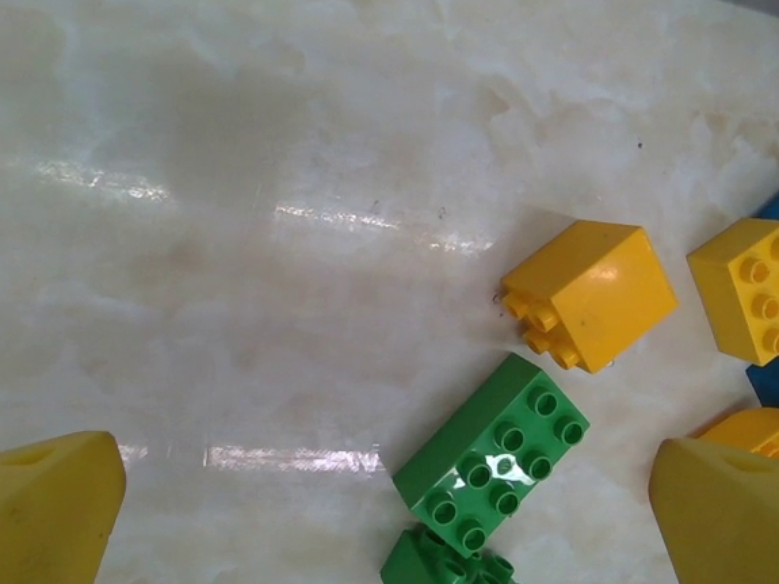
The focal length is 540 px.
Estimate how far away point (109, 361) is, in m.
0.157
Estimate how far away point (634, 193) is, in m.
0.199
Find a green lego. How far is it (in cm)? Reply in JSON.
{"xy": [493, 454], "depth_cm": 17.6}
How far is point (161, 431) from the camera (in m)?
0.164
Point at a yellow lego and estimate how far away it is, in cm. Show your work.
Location: (588, 294)
Edge pixels: (527, 342), (652, 247)
Size in pixels = √((652 − 527)² + (342 − 247)²) = 157 px
Real size ≈ 5.1 cm
Depth = focal length × real size ÷ size in pixels = 540 × 5.1 ÷ 157 = 17.5 cm
